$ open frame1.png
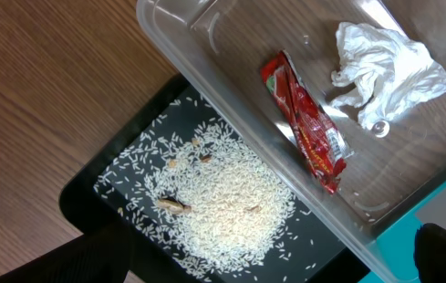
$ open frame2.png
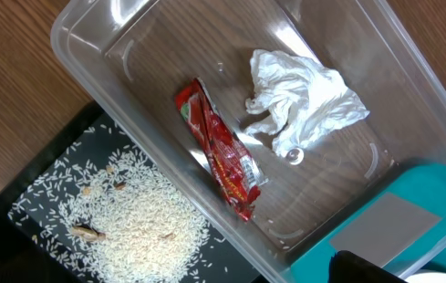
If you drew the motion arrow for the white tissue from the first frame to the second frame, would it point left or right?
left
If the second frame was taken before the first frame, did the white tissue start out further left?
yes
